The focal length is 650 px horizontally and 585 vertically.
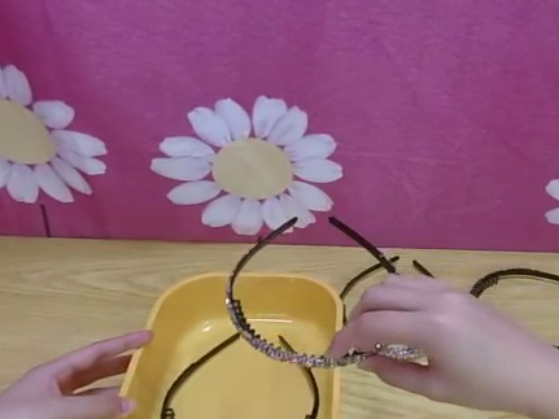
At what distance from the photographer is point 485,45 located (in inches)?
21.68

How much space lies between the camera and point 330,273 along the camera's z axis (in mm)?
701

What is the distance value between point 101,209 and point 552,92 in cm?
47.8

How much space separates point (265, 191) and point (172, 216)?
0.347ft

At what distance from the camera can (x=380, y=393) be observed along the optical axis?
0.565m

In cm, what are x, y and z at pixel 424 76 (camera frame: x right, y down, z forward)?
(13.2, -13.5, 58.2)

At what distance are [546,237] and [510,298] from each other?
10.5 centimetres

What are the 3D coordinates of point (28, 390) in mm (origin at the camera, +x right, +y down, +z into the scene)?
(-167, 136, 485)

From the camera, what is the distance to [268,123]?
63.9 centimetres

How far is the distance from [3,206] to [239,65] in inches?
12.65

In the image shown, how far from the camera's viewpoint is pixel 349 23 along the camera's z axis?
0.555 meters

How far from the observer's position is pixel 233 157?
666 millimetres

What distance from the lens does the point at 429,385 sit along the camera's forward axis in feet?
1.208

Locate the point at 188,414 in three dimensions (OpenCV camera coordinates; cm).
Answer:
(-7.3, 18.8, 56.4)

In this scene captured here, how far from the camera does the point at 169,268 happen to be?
2.365 ft

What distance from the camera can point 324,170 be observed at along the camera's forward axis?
2.184 feet
